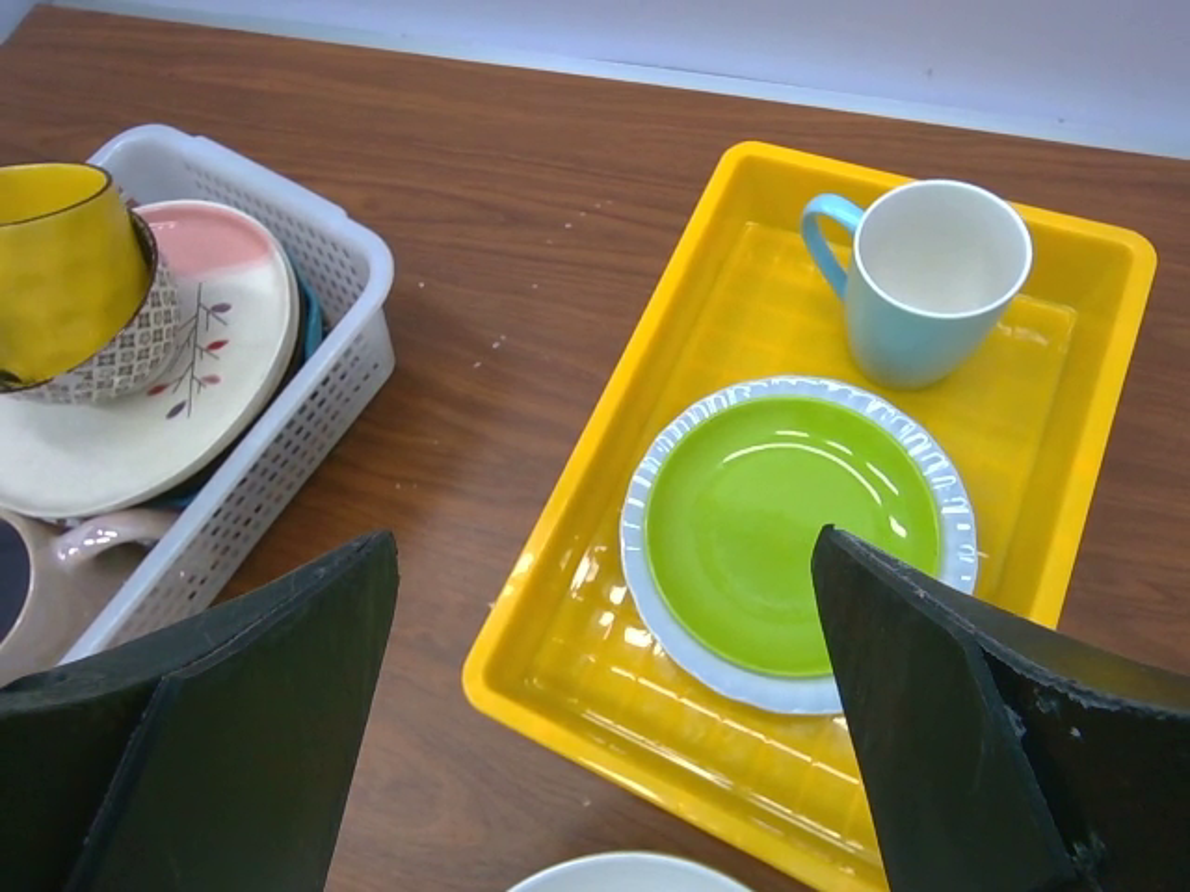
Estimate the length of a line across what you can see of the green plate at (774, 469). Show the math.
Real size: about 15.0 cm
Opposite edges: (682, 623), (886, 433)
Apparent size = sqrt((886 - 682)^2 + (623 - 433)^2) = 279 px
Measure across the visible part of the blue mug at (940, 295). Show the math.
Real size: about 9.5 cm
Opposite edges: (896, 188), (966, 358)
Apparent size = sqrt((966 - 896)^2 + (358 - 188)^2) = 184 px
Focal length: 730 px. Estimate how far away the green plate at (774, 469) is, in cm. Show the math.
Distance = focal length * real size / apparent size = 730 * 15.0 / 279 = 39.2 cm
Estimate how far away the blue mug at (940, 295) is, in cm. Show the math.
Distance = focal length * real size / apparent size = 730 * 9.5 / 184 = 37.7 cm
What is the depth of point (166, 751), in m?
0.073
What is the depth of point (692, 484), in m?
0.410
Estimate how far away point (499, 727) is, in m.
0.411
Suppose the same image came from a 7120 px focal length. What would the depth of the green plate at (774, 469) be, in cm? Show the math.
Distance = focal length * real size / apparent size = 7120 * 15.0 / 279 = 382.8 cm
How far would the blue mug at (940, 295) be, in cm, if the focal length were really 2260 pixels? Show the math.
Distance = focal length * real size / apparent size = 2260 * 9.5 / 184 = 116.7 cm
